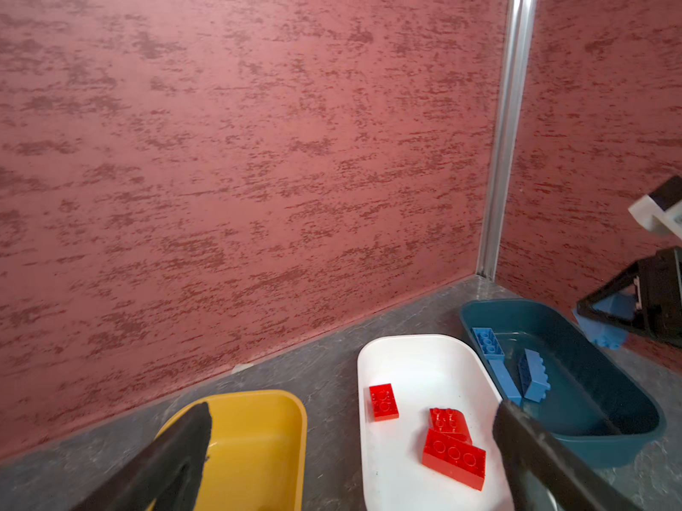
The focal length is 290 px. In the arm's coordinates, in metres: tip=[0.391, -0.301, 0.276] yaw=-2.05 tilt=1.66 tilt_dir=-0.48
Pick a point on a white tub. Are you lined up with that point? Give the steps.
White tub: pixel (362, 367)
Going straight down, the gripper lands: below the picture
Error right in the picture ≈ 0.011 m
Error up in the picture ≈ 0.244 m
Picture right, in the arm's axes = (cos(yaw), sin(yaw)) = (cos(-2.05), sin(-2.05)) = (-0.461, -0.887)
Picture up, in the arm's axes = (-sin(yaw), cos(yaw)) = (0.887, -0.461)
Move = error right · picture right + error up · picture up = 0.011 · (-0.461, -0.887) + 0.244 · (0.887, -0.461) = (0.211, -0.122) m
New position = tip + move = (0.391, -0.301) + (0.211, -0.122) = (0.602, -0.423) m
Distance to move = √(0.211² + (-0.122)²) = 0.244 m
Lined up (within 0.02 m)? 0.244 ≥ 0.02, so no
